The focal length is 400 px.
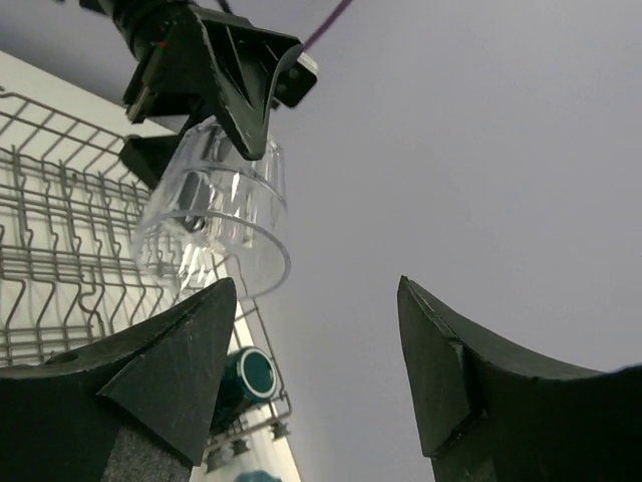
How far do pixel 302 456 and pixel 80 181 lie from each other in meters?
0.562

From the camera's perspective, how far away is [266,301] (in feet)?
2.404

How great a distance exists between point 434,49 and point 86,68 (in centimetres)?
62.2

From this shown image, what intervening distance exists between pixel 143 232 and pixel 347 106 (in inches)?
22.37

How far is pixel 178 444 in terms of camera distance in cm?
9.4

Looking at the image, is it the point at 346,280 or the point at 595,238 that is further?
the point at 346,280

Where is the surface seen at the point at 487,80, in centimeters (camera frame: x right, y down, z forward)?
(23.8, -23.8, 59.0)

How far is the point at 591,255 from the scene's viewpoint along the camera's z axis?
0.499 metres

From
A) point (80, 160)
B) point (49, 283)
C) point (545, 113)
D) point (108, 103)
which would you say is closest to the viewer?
point (49, 283)

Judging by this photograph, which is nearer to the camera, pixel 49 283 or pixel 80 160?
pixel 49 283

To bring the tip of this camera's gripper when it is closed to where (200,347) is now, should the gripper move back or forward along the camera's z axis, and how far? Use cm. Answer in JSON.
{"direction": "back", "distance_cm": 3.9}

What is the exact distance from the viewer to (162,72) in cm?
23.7

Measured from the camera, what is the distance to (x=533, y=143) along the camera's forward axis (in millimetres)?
549

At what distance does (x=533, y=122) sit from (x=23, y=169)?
2.291 feet

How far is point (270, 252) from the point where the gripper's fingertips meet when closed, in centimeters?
8.9

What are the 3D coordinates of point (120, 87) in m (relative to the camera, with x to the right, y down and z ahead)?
(-0.415, -0.301, 0.779)

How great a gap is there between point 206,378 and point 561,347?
0.525 meters

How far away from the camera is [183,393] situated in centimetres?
9.8

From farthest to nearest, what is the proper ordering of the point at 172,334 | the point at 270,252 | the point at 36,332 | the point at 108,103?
the point at 108,103 > the point at 36,332 > the point at 270,252 > the point at 172,334

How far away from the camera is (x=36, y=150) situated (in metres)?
0.554

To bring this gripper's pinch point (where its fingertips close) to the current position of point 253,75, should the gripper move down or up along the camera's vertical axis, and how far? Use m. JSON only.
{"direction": "up", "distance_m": 0.120}

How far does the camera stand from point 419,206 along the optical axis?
61.8cm

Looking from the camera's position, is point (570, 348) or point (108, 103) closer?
point (570, 348)

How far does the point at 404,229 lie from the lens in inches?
24.63

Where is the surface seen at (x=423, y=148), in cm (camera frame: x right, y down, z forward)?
(15.1, -14.4, 62.7)

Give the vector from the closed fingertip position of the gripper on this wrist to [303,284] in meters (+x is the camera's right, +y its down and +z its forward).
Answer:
(-0.040, 0.062, 0.551)

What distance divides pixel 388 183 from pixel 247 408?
401mm
